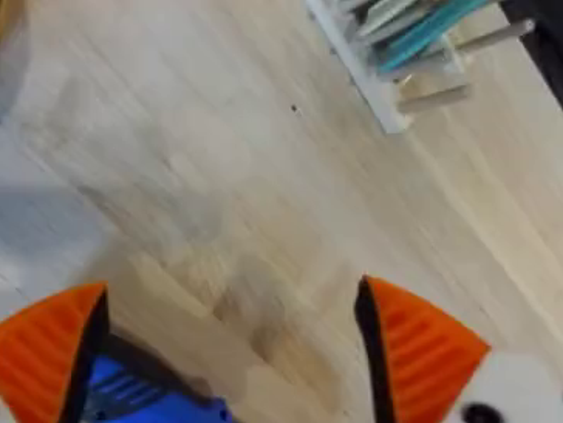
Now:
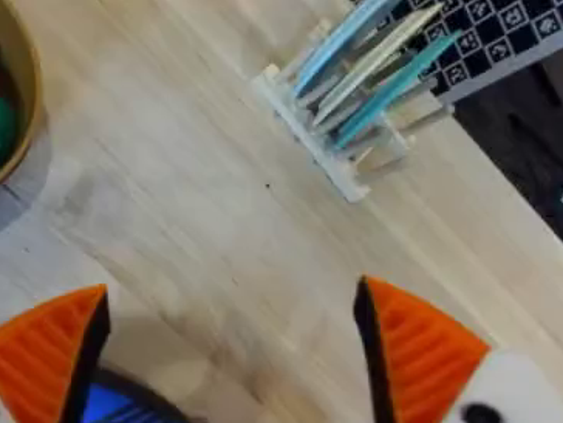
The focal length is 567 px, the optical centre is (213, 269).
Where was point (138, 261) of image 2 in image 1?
[135, 195]
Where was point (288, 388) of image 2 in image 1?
[298, 345]
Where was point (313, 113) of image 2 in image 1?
[358, 20]
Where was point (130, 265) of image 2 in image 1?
[125, 200]
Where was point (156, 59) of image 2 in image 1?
out of view
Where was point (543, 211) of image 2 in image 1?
hidden
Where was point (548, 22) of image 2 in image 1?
out of view
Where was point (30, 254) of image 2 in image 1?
[2, 183]
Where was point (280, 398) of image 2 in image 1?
[289, 357]
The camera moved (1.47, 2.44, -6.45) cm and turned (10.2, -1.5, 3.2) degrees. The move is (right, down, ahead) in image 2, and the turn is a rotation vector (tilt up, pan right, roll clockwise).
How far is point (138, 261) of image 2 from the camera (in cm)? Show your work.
Same point in image 1: (135, 195)
Lens distortion: small
Corrected for the turn = (135, 195) rotated by (-10.2, 1.5, -3.2) degrees = (149, 300)
Parallax in y = 300 - 261 = 39 px
Pixels from centre = 300 - 269 = 31 px
Depth = (focal length · move down - pixels from centre · move ahead) / parallax = (567 · 2.44 - 31 · (-6.45)) / 39 = (1383.48 - (-199.95)) / 39 = 1583.43 / 39 = 40.6 cm
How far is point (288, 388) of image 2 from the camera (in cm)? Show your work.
Same point in image 1: (298, 345)
Lens distortion: small
Corrected for the turn = (298, 345) rotated by (-10.2, 1.5, -3.2) degrees = (324, 446)
Parallax in y = 446 - 388 = 58 px
Pixels from centre = 446 - 269 = 177 px
Depth = (focal length · move down - pixels from centre · move ahead) / parallax = (567 · 2.44 - 177 · (-6.45)) / 58 = (1383.48 - (-1141.65)) / 58 = 2525.13 / 58 = 43.5 cm
